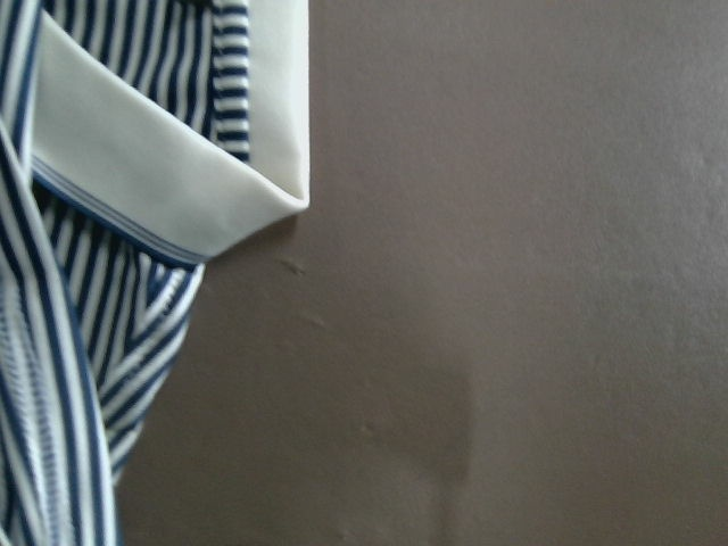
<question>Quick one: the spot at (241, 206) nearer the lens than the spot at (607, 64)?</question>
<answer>Yep</answer>
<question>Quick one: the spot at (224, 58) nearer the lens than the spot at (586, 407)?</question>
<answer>Yep</answer>
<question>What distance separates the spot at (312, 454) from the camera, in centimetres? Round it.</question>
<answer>Depth: 18 cm.</answer>
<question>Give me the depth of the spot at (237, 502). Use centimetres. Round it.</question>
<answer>The depth is 17 cm.</answer>
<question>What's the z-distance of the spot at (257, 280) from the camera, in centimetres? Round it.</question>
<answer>It's roughly 18 cm from the lens.</answer>
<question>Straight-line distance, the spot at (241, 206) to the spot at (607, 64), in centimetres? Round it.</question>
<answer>It's about 15 cm.</answer>
